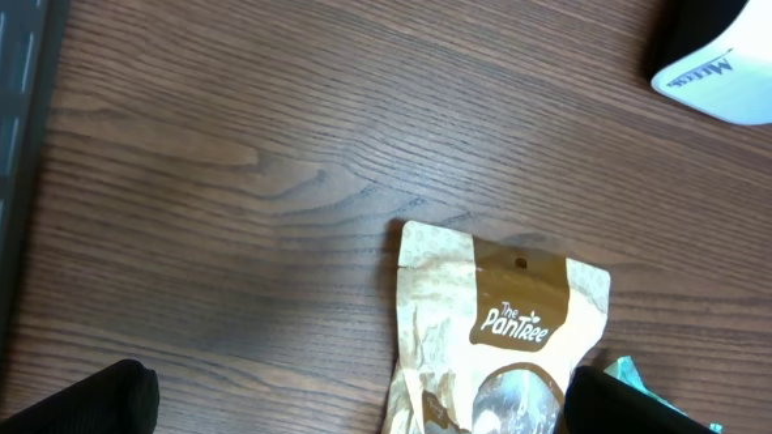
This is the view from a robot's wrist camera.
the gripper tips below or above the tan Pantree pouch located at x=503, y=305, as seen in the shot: below
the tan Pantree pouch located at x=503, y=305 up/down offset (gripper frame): down by 6.5 cm
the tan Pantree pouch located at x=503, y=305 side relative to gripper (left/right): right
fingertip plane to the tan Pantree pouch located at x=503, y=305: 12.3 cm
